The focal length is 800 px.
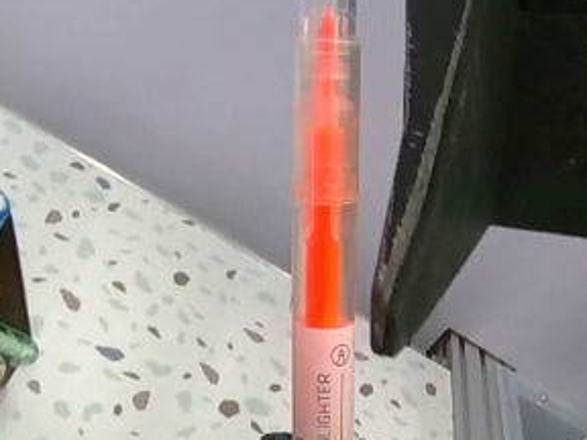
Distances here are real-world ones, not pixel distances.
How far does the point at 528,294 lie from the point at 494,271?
5.0 centimetres

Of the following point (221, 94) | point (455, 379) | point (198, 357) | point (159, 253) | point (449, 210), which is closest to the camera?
point (449, 210)

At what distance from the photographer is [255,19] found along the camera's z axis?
0.729 metres

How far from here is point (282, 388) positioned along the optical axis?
666 mm

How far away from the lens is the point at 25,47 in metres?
0.768

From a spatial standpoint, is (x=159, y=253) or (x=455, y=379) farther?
(x=455, y=379)

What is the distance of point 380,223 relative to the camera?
2.632 ft

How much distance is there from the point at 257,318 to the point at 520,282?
30.1 cm

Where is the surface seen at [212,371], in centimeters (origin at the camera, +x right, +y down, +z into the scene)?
(-6.4, 12.2, 63.6)

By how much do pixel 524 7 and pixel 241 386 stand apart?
20.13 inches

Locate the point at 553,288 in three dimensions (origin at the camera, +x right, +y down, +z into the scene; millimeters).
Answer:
(280, 73, 834)

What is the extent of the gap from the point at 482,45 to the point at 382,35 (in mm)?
587

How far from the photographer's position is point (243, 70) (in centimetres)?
75.2

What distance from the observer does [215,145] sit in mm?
791

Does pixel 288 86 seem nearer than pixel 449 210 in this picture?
No

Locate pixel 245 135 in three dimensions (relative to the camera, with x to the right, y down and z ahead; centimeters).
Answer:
(-4.4, -7.9, 78.3)

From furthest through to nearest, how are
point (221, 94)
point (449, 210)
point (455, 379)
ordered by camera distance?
point (455, 379) → point (221, 94) → point (449, 210)

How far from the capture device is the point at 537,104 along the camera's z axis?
17.6 cm

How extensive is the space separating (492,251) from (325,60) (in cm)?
73.8

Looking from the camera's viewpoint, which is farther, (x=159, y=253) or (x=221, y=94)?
(x=221, y=94)

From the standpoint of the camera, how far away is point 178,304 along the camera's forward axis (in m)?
0.676

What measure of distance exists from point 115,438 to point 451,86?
0.458 meters

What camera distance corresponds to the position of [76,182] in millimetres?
724
